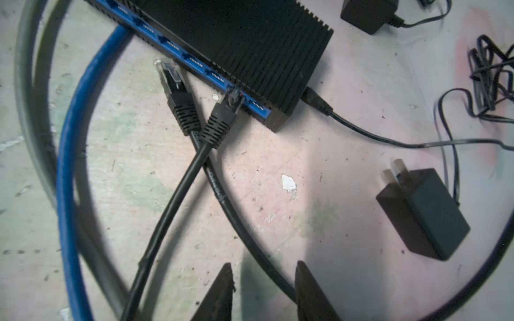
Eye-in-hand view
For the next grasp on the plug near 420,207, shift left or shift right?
Right.
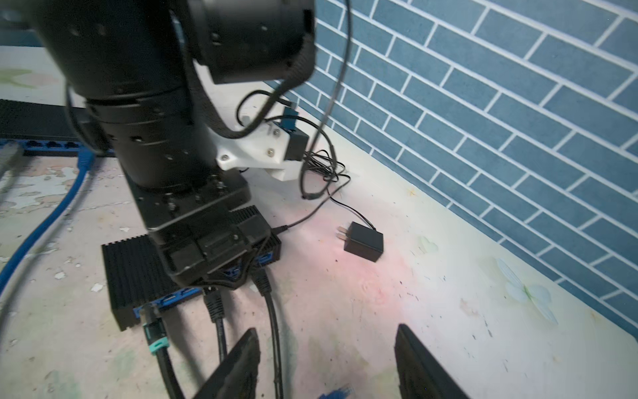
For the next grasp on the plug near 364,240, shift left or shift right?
Right.
